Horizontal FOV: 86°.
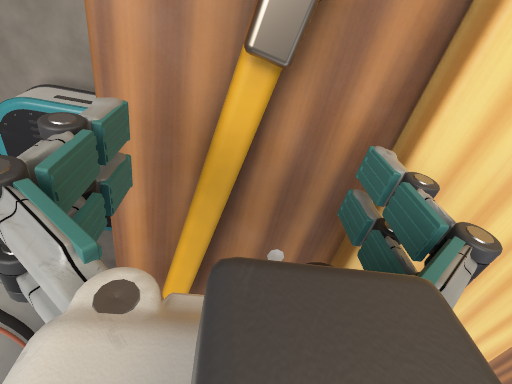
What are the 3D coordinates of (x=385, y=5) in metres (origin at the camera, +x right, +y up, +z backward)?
(0.075, 0.107, -0.159)

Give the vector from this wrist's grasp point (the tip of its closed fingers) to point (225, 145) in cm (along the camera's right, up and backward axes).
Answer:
(-1.6, 1.7, -3.5)

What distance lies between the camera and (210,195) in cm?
20.8

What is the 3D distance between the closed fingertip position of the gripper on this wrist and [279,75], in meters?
0.062

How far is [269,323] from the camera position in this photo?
28mm

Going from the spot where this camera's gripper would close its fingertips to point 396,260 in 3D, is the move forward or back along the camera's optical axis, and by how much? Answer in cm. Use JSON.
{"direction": "back", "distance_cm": 3.1}

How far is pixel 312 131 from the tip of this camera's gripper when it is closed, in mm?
77

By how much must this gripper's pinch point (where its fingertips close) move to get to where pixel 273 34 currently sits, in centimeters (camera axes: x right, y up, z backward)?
(1.3, 6.4, 1.2)

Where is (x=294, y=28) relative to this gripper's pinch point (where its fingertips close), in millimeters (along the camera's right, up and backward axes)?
(23, 66, 13)

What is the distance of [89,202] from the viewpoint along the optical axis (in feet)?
0.356

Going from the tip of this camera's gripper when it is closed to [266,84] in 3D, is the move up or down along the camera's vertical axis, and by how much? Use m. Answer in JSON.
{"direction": "up", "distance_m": 0.049}

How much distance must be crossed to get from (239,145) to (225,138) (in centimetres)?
1.0

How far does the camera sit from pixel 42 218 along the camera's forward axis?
0.062 meters

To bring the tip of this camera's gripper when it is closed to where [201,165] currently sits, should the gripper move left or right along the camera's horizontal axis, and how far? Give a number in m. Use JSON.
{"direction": "left", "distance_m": 0.038}

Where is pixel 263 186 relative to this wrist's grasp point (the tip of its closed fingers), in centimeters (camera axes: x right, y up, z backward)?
(1.0, -1.0, -8.0)

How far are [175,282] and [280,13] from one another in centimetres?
23.6

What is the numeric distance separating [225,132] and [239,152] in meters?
0.017

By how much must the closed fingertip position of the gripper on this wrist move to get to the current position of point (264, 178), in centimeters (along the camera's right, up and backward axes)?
(1.1, -0.3, -7.6)

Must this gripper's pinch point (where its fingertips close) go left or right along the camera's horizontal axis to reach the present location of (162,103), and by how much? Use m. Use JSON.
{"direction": "left", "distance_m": 0.059}

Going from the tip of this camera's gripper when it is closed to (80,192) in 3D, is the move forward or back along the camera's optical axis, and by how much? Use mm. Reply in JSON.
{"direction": "back", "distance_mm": 54}
